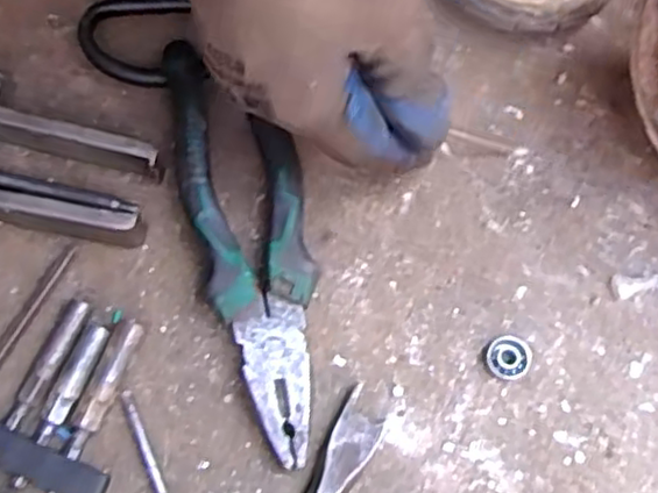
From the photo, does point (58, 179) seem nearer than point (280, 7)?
No

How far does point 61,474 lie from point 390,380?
0.478 ft

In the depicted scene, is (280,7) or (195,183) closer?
(280,7)

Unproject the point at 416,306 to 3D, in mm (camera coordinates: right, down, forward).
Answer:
(39, 27, 357)

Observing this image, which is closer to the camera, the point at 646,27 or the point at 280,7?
the point at 280,7

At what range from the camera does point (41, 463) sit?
32.0 centimetres

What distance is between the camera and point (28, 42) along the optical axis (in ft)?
1.296

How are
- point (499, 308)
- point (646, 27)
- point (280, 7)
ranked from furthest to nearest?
point (499, 308)
point (646, 27)
point (280, 7)

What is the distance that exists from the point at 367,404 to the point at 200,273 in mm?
96

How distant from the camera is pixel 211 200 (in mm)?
345

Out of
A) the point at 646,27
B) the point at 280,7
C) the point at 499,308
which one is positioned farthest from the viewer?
the point at 499,308

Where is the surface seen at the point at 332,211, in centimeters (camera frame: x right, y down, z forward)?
(0.1, -1.6, 37.1)

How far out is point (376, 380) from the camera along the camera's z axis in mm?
345

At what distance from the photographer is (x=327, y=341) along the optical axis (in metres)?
0.350

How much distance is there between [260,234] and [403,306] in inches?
2.90

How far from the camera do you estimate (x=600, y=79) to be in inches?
15.66

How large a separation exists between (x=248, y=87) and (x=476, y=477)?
18.6 cm

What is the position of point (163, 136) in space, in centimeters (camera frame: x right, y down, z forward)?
(-8.0, -5.3, 38.4)

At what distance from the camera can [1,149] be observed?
0.371 meters

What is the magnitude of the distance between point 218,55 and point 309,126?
0.044 m

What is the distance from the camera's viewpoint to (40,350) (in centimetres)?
34.4

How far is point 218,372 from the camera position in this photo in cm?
34.6
